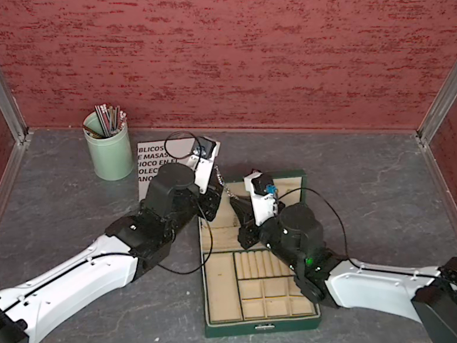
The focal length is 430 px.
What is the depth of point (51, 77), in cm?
113.1
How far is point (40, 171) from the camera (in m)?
1.15
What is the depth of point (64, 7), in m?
0.97
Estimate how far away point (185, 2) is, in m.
0.96
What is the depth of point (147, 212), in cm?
63.0
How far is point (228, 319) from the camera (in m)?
0.84
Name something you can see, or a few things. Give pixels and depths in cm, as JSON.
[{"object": "coloured pencils bunch", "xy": [110, 120], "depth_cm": 106.3}]
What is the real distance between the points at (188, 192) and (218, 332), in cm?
38.7
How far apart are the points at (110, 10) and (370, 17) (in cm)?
60.2
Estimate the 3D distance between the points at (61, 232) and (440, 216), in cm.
93.5
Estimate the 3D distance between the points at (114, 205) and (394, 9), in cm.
80.9
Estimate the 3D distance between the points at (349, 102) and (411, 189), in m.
0.29
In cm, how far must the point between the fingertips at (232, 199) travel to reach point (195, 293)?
22.7
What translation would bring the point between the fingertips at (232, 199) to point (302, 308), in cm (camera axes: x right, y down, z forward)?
13.7, 21.7, -2.5
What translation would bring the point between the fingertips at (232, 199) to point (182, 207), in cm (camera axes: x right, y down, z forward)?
-9.1, -0.4, -24.3
